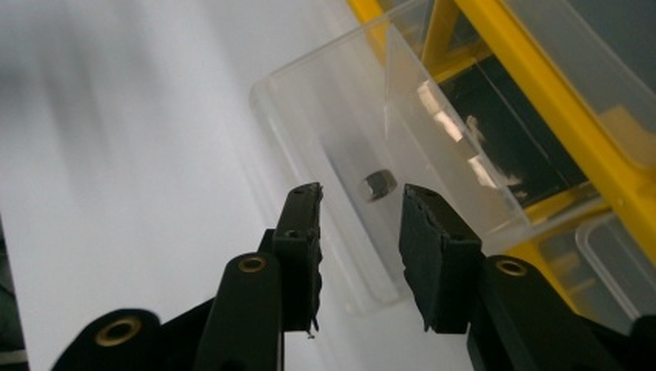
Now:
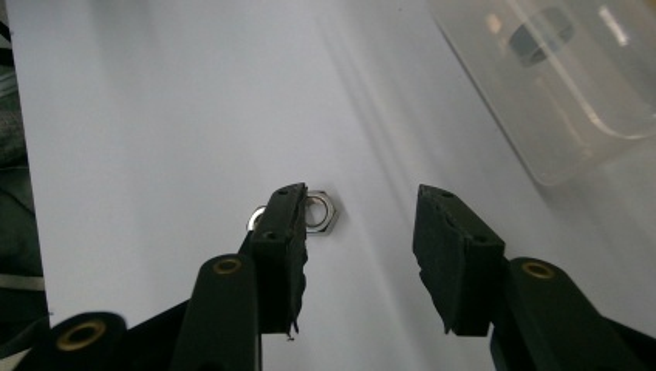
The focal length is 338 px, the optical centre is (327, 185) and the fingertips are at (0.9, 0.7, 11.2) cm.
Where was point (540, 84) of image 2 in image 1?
[378, 216]
